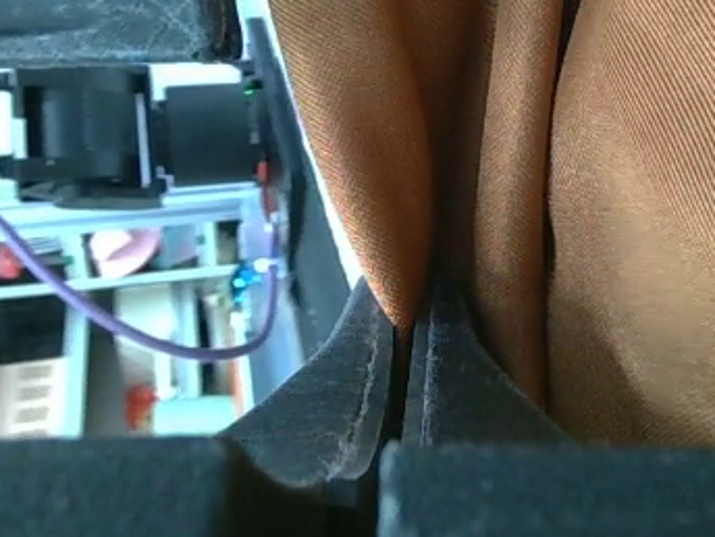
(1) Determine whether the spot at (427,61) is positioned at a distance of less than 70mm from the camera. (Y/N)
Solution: N
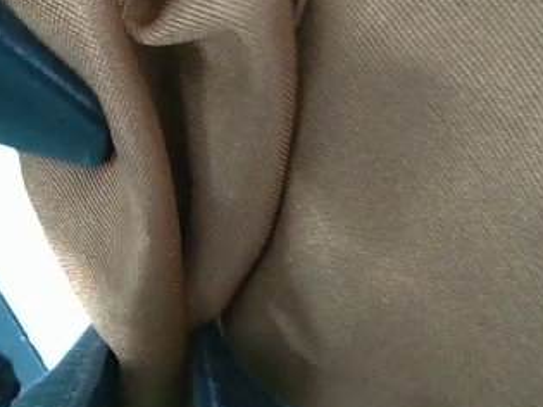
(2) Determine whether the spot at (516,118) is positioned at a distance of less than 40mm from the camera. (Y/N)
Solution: N
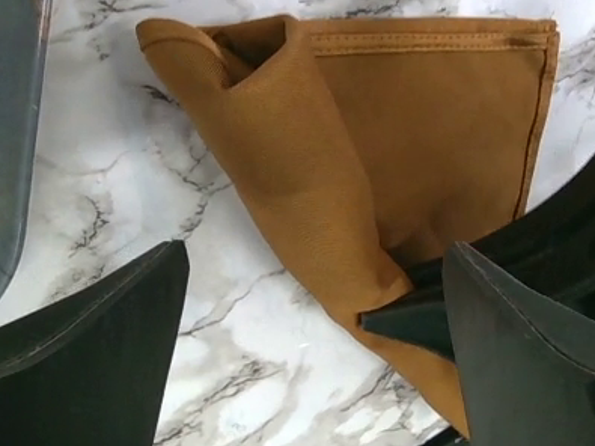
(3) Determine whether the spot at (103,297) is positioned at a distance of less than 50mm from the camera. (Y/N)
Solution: N
